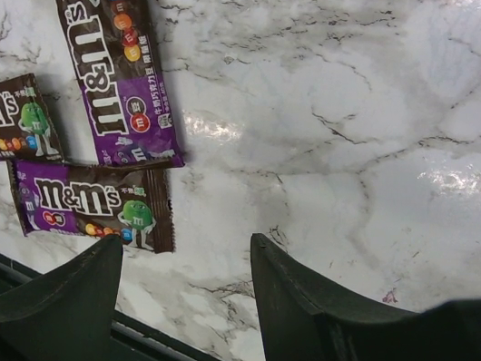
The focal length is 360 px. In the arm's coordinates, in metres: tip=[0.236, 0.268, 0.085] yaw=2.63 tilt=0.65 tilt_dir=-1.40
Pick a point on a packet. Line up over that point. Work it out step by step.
Packet: at (104, 20)
Spot straight below the gripper: (241, 188)
Error right in the image: about -0.068 m
Error up in the image: about 0.090 m
Image right, in the arm's axes = (cos(yaw), sin(yaw)) = (cos(2.63), sin(2.63)) = (-0.872, 0.490)
Image up, in the arm's axes = (-sin(yaw), cos(yaw)) = (-0.490, -0.872)
Move = error right * image right + error up * image up = -0.068 * (-0.872, 0.490) + 0.090 * (-0.490, -0.872) = (0.015, -0.112) m
Goal = tip + move = (0.236, 0.268) + (0.015, -0.112) = (0.251, 0.156) m
Length of the move = sqrt(0.015^2 + (-0.112)^2) = 0.113 m
Lined up before the move (within 0.02 m)? 0.113 >= 0.02, so no
